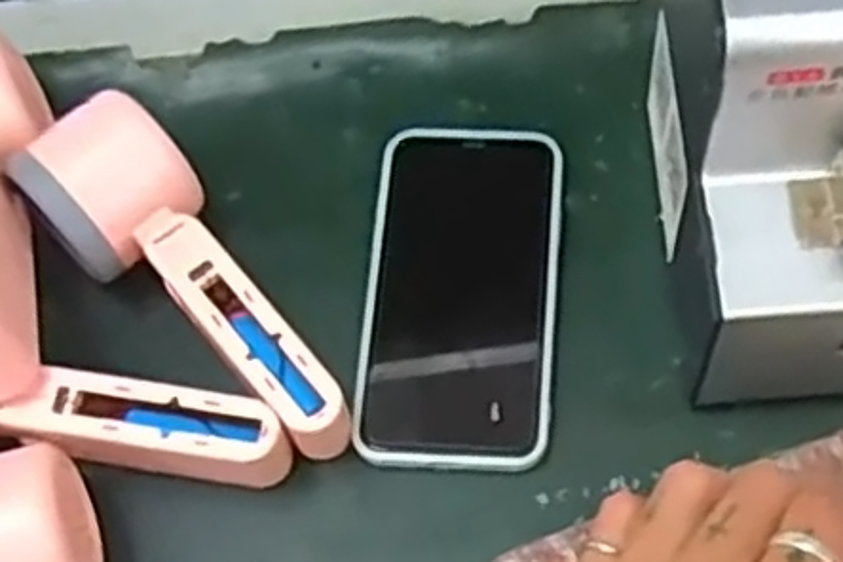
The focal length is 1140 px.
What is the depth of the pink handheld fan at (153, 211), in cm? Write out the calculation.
Opposite edges: (58, 118), (329, 460)
True span across the view ≈ 16.4 cm
Span in the image = √((329 - 58)² + (460 - 118)²) = 436 px
Distance from the camera = focal length × true span / span in the image = 1140 × 16.4 / 436 = 42.9 cm
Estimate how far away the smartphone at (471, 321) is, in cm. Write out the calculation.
Opposite edges: (469, 128), (448, 469)
True span across the view ≈ 13.5 cm
Span in the image = √((469 - 448)² + (469 - 128)²) = 342 px
Distance from the camera = focal length × true span / span in the image = 1140 × 13.5 / 342 = 45.0 cm
